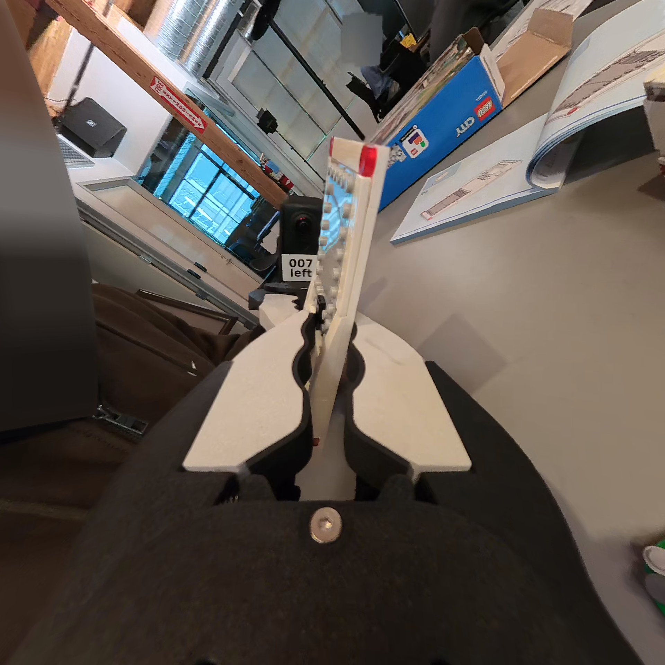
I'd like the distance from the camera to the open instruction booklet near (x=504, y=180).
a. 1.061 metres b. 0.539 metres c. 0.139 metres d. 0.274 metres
d
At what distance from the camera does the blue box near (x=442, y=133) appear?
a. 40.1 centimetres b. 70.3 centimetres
a
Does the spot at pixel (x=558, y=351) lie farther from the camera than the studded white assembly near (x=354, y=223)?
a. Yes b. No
a
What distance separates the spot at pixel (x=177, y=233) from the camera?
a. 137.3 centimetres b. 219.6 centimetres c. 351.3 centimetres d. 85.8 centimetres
c
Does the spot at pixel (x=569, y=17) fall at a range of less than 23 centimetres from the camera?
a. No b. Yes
a
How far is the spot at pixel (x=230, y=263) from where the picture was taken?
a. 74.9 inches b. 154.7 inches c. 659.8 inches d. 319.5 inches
b
